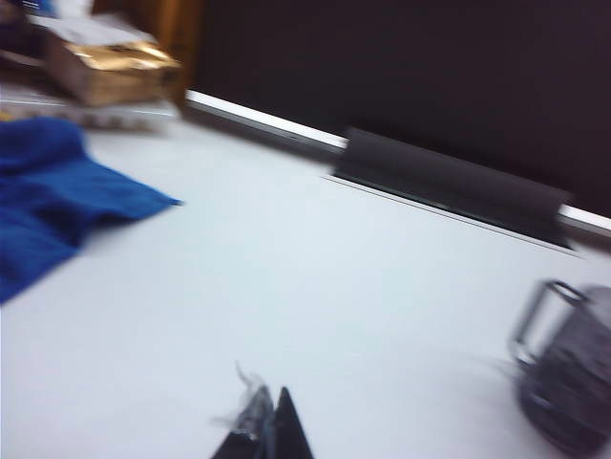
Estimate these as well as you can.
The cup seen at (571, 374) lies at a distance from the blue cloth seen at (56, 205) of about 41.5cm.
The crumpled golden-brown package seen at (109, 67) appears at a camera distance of 54.4cm.
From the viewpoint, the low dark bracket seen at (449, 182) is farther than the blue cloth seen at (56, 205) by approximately 33.1cm.
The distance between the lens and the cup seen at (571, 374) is 29.3cm.
